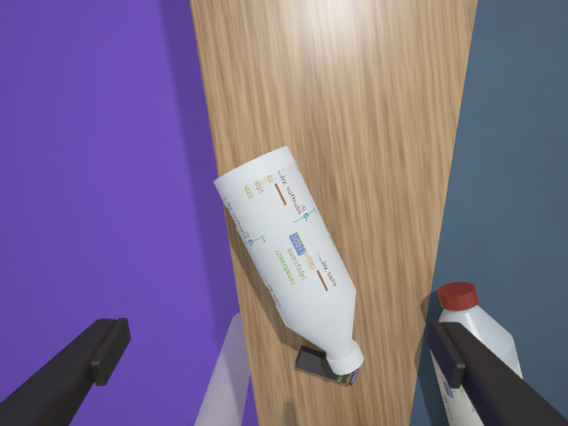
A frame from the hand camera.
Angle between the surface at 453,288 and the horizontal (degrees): 90
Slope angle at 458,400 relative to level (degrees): 56
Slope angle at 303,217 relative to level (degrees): 37
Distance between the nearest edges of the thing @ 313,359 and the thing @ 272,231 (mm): 11
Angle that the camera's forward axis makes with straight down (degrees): 6
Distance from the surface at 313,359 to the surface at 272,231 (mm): 145
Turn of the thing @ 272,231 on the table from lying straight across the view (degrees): 64
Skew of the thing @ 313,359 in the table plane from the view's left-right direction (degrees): 19
